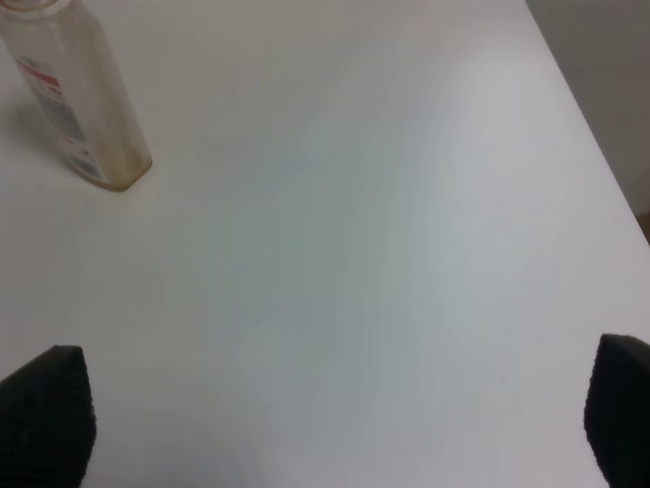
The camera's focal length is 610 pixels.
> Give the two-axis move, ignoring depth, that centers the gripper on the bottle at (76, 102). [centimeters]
left by 14.7 and up by 1.5
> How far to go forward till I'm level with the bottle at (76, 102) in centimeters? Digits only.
26.6
